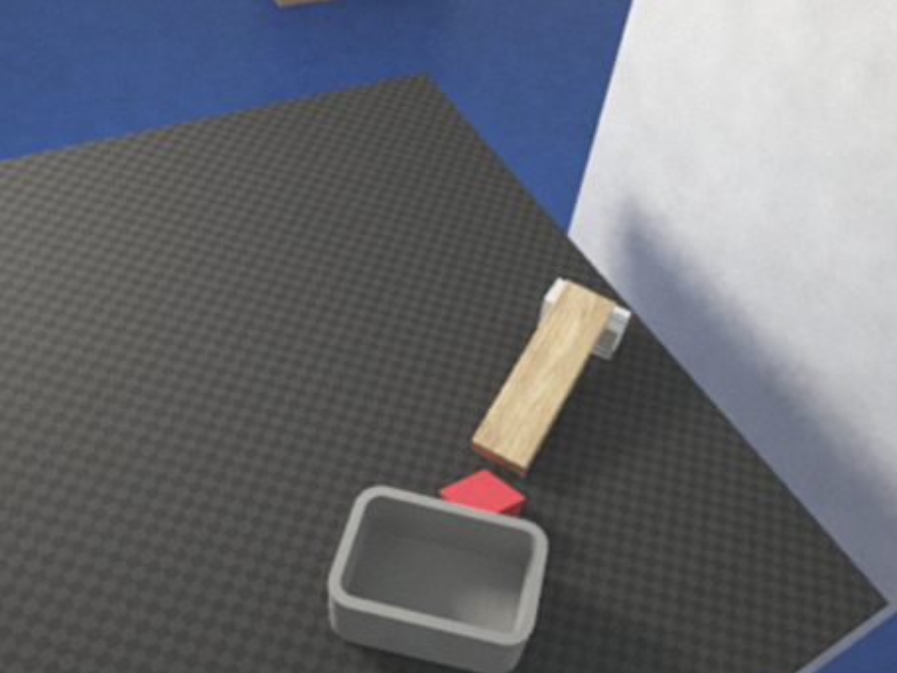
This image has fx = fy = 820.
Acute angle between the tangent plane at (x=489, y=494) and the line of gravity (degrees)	57
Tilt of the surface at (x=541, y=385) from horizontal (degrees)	14
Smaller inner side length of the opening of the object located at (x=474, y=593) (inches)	3
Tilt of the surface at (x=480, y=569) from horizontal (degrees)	0
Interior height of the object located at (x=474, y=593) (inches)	2
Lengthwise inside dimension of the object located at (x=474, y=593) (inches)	5
